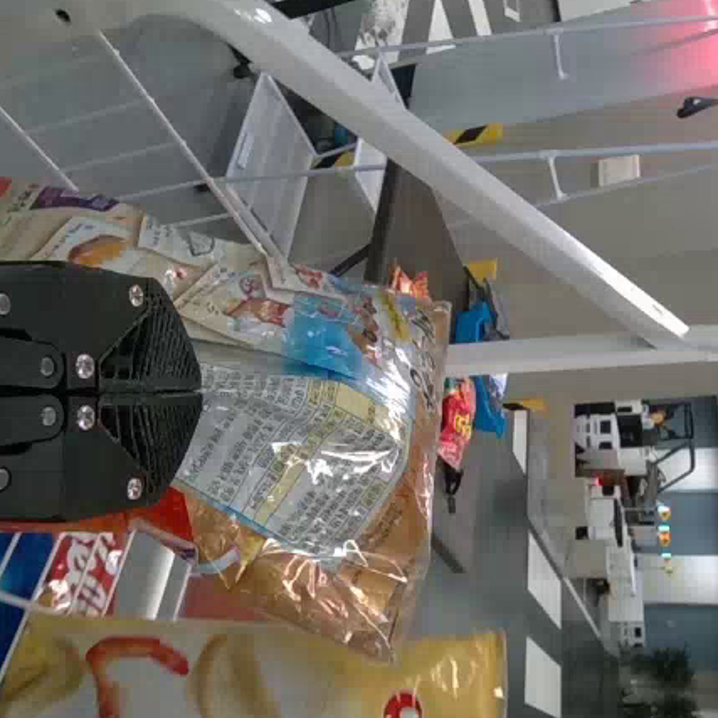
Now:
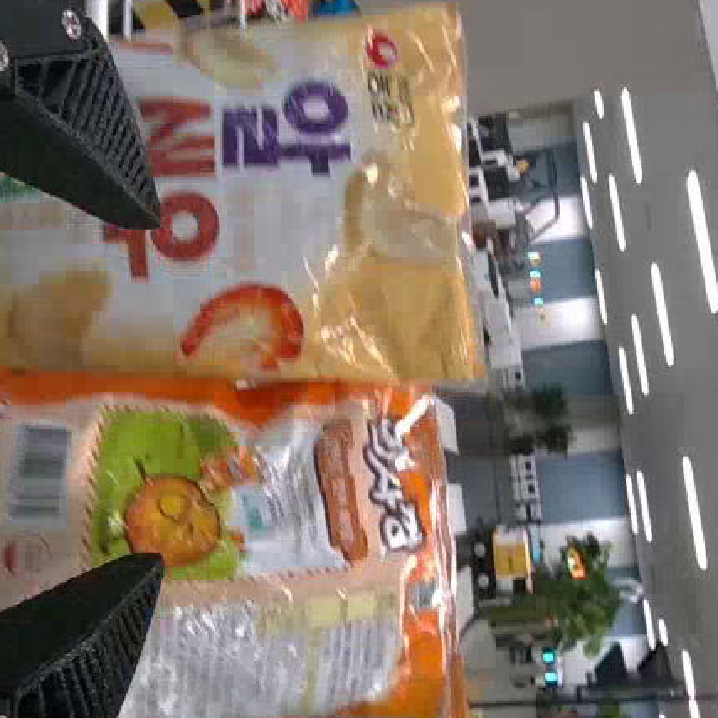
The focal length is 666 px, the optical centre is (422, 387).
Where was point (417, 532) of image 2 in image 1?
out of view
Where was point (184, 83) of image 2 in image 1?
out of view
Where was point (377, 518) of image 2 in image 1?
out of view
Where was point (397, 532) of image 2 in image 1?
out of view
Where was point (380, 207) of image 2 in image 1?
out of view
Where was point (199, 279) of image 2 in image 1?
out of view
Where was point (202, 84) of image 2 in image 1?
out of view
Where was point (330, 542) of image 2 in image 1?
out of view
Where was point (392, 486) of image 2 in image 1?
out of view
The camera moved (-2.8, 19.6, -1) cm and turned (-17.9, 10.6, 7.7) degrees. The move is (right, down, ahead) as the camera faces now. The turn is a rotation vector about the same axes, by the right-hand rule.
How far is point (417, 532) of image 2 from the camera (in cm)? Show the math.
Match in image 1: out of view, so can't triangulate
Depth ~ 28.3 cm
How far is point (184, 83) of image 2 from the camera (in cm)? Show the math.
Match in image 1: out of view, so can't triangulate
Depth ~ 28.0 cm
